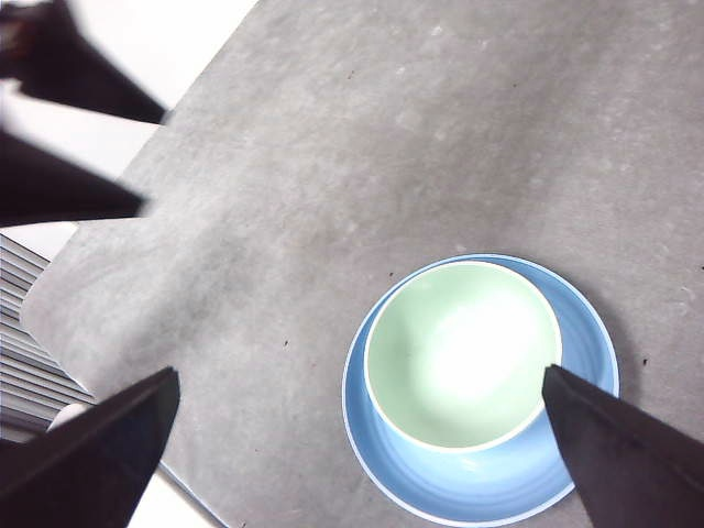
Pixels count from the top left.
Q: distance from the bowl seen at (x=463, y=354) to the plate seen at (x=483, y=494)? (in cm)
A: About 10.0 cm.
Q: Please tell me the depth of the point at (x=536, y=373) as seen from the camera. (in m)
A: About 0.355 m.
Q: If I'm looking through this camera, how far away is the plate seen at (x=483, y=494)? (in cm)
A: About 33.0 cm.
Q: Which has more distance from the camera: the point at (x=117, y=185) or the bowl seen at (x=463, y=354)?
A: The bowl seen at (x=463, y=354).
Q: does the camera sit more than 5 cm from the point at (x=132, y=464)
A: Yes.
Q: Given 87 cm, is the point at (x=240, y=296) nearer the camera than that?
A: Yes.
